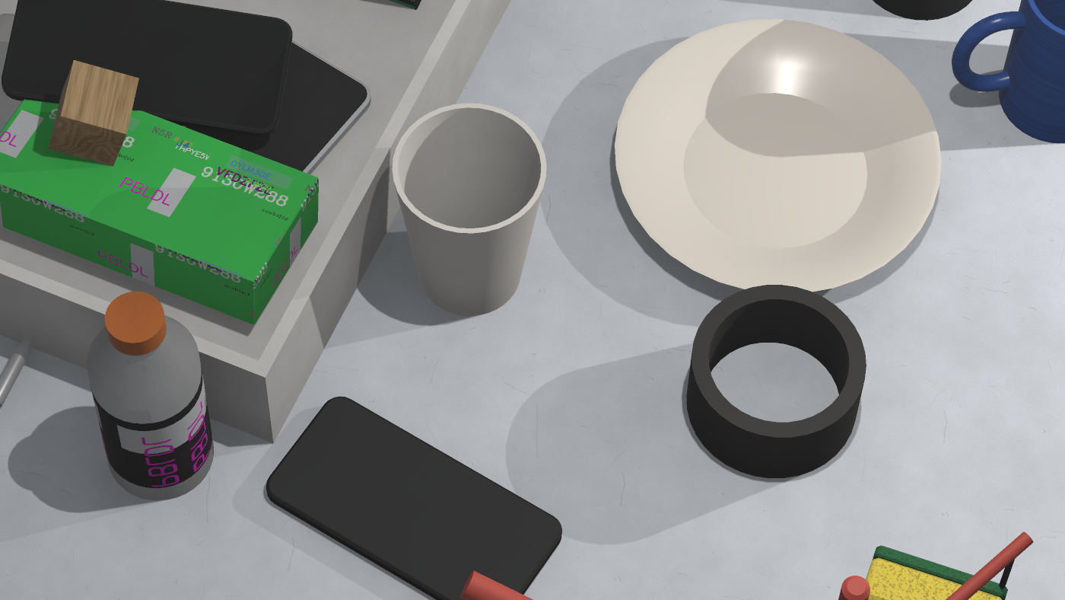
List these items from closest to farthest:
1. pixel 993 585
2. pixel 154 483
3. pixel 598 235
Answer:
pixel 993 585 → pixel 154 483 → pixel 598 235

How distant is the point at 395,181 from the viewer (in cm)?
163.9

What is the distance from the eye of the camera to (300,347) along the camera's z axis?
166.1cm

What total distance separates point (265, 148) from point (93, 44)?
0.114 meters

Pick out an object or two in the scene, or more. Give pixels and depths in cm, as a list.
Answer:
- block [93,113]: 167.8 cm
- bottle [150,400]: 157.1 cm

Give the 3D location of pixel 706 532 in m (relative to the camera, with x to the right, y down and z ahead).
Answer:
(0.094, 0.125, 1.658)

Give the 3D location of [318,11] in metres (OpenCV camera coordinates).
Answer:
(-0.127, -0.171, 1.824)

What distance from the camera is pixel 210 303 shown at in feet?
5.580

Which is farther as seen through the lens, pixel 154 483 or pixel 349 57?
pixel 349 57

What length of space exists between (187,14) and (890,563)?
57.9cm

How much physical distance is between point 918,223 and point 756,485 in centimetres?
18.3

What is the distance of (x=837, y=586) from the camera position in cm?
164.3

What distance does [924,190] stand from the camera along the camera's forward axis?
1747 millimetres

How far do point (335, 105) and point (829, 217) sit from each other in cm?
29.2

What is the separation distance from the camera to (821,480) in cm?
167.5

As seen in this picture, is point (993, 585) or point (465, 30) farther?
point (465, 30)

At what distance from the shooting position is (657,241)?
1725 mm

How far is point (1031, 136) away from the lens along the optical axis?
5.872 feet
